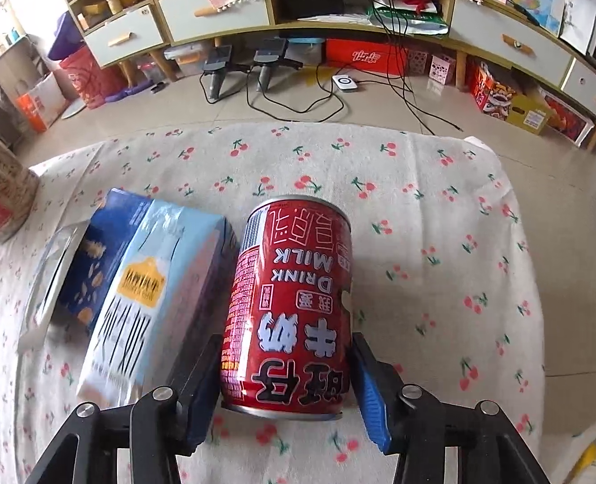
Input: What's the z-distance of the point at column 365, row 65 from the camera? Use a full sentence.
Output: In camera coordinates, the point at column 365, row 65 has a depth of 796 mm.
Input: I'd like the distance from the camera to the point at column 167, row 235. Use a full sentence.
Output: The point at column 167, row 235 lies at roughly 124 mm from the camera.
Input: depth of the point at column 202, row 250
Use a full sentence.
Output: Looking through the camera, the point at column 202, row 250 is about 120 mm away.
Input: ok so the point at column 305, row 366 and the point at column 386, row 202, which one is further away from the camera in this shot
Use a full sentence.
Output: Between the point at column 305, row 366 and the point at column 386, row 202, the one lying at greater depth is the point at column 386, row 202.
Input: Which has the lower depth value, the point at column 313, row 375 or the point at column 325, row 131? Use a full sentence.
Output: In this photo, of the point at column 313, row 375 and the point at column 325, row 131, the one closer to the camera is the point at column 313, row 375.
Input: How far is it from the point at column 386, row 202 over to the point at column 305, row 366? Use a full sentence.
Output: The distance from the point at column 386, row 202 to the point at column 305, row 366 is 116 mm.
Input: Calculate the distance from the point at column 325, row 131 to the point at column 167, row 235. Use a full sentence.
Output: From the point at column 325, row 131 to the point at column 167, row 235 it is 137 mm.
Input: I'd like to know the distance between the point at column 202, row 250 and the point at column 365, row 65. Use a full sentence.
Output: The Euclidean distance from the point at column 202, row 250 to the point at column 365, row 65 measures 960 mm.
